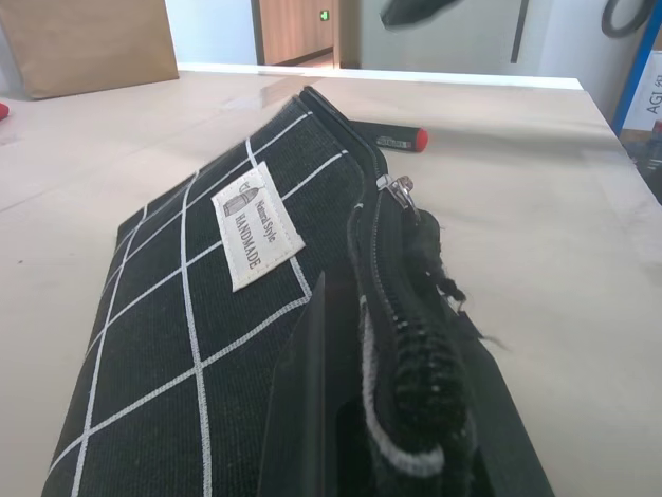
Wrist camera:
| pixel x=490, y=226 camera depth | 9 inches |
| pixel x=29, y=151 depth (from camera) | 15 inches |
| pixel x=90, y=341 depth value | 6 inches |
